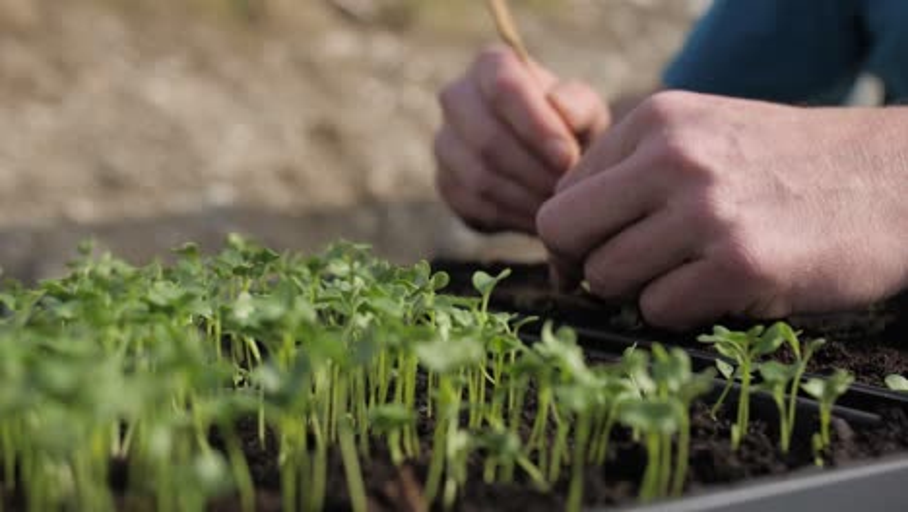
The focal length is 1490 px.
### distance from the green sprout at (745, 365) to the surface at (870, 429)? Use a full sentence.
The surface at (870, 429) lies at a distance from the green sprout at (745, 365) of about 5.2 centimeters.

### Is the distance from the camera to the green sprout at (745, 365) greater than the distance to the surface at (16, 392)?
yep

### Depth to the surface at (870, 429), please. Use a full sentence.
The image puts the surface at (870, 429) at a depth of 56.3 centimeters.

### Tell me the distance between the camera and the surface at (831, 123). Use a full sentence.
From where the picture was taken, the surface at (831, 123) is about 70.9 centimeters away.

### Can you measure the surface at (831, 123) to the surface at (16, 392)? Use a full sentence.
Measured point to point, the surface at (831, 123) and the surface at (16, 392) are 41.2 centimeters apart.

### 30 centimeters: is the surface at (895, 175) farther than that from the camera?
yep

